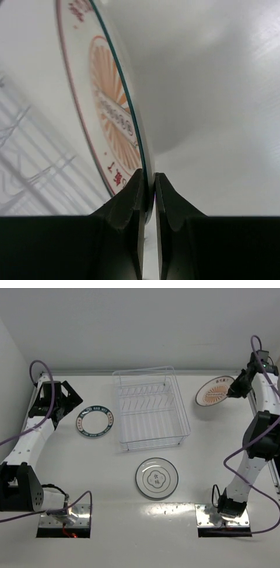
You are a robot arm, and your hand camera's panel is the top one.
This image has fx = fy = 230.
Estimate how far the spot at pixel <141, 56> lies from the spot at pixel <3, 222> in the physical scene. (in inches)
about 11.0 inches

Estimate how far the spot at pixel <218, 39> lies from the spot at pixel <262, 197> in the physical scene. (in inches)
about 8.3 inches

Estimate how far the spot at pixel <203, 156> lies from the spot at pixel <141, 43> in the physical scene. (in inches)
about 6.6 inches

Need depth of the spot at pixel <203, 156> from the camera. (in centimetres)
about 30.9 centimetres

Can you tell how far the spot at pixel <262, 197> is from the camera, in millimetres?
about 300 millimetres

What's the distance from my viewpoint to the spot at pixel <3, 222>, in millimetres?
about 35 millimetres

